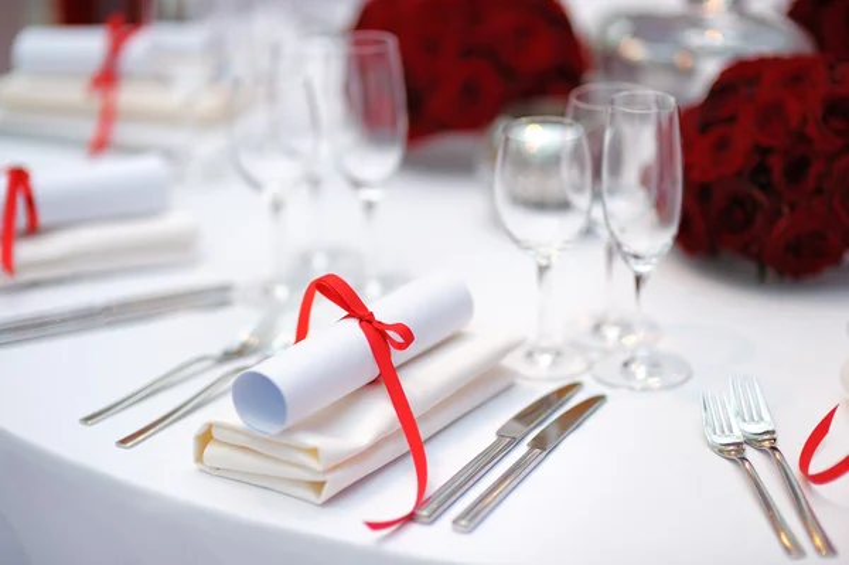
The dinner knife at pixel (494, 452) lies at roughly 93.0cm from the camera.
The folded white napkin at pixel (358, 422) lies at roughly 91.0cm from the camera.
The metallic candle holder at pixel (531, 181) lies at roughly 103.4cm from the camera.
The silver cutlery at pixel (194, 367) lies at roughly 104.5cm from the camera.
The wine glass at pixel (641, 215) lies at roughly 101.0cm from the camera.
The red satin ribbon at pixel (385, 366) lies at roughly 92.6cm from the camera.
